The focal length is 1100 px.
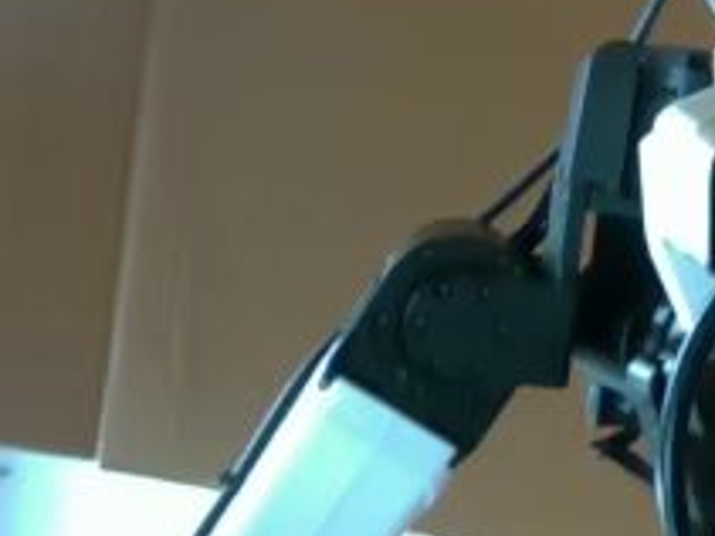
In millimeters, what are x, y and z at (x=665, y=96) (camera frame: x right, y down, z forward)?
(104, -58, 359)

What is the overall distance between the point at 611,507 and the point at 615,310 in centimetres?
63.9

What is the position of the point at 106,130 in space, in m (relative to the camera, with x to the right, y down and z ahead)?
(-0.191, -0.109, 0.943)

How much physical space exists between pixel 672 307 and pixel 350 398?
111mm

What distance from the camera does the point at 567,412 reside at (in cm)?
93.1

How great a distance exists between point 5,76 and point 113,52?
87 mm

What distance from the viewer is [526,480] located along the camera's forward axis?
3.131ft

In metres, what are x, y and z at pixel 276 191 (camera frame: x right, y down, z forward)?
(-0.060, -0.062, 0.935)

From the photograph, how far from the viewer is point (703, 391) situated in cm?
27.9

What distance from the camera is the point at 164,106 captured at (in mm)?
932

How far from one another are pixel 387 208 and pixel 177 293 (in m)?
0.188

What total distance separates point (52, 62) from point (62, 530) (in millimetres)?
2020

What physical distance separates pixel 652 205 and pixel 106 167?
2.354 feet

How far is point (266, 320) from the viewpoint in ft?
3.157

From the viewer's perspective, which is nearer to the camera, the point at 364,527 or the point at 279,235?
the point at 364,527

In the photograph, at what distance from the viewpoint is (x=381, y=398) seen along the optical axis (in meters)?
0.371

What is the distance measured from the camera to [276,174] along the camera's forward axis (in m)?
0.931

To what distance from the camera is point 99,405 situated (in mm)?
1002

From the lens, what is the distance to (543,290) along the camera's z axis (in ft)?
1.163
